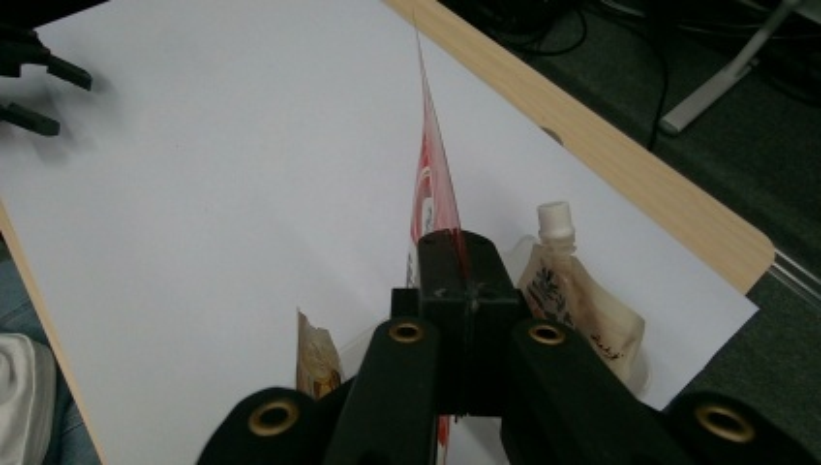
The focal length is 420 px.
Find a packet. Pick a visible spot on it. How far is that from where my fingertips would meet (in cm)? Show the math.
Where the fingertips would meet: at (443, 257), depth ≈ 11.2 cm
Packet: at (566, 295), depth ≈ 23.6 cm
Ahead = object depth - fingertip depth = 23.6 - 11.2 = 12.4 cm
Right of the fingertips ≈ 7.9 cm
Down from the fingertips ≈ 2.9 cm
Distance = √(ahead² + right² + down²) = √(12.4² + 7.9² + 2.9²) = 15.0 cm
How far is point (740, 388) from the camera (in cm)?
104.2
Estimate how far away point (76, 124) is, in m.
0.484
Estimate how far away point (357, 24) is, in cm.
56.4
